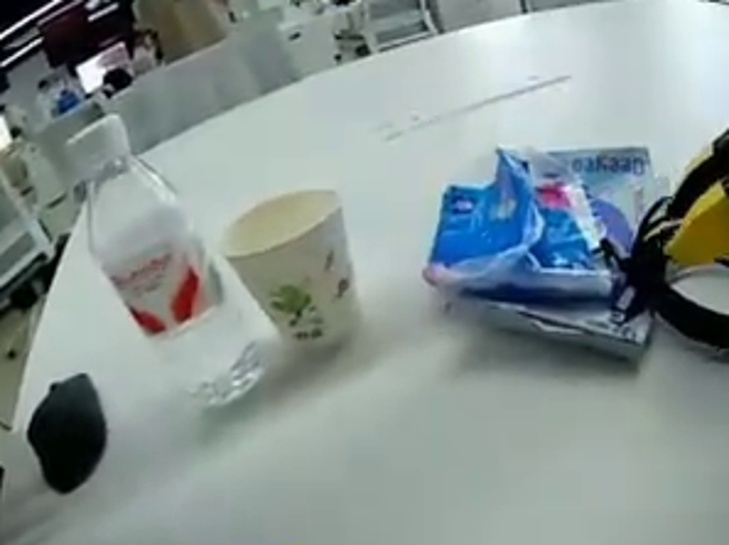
<question>In the real world, how wide is the paper cup?</question>
<answer>62 mm</answer>
<question>Find the distance between the round white table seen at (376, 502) and the camera.</question>
<answer>224 mm</answer>
<question>Measure the straight-line distance from the paper cup seen at (293, 263) to the round white table.</question>
<answer>127 mm</answer>
